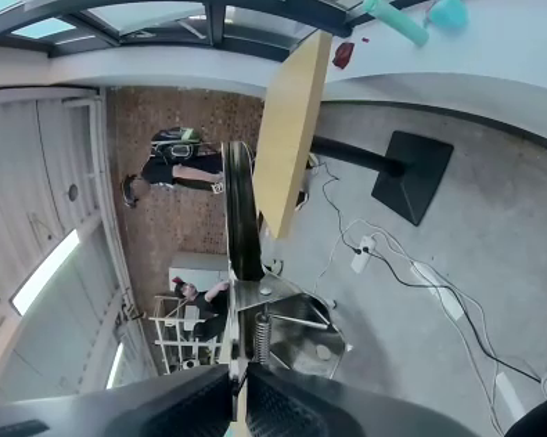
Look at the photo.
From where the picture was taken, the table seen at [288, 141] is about 0.60 m away.
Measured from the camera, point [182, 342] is 3.94 m away.
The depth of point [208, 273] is 3.28 m.
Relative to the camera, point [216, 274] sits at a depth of 3.33 m.
